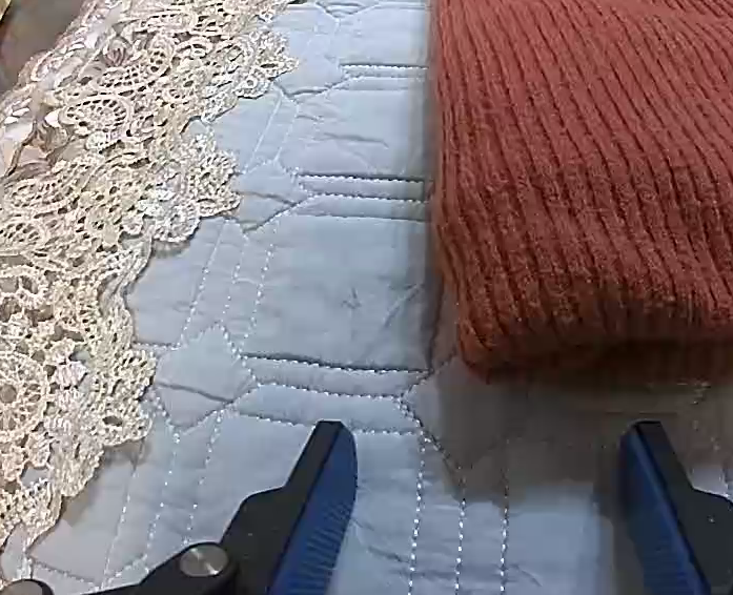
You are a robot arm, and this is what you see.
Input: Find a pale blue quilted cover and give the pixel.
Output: 325,260
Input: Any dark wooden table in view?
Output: No
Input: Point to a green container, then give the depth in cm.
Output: Green container not found
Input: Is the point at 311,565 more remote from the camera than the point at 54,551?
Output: No
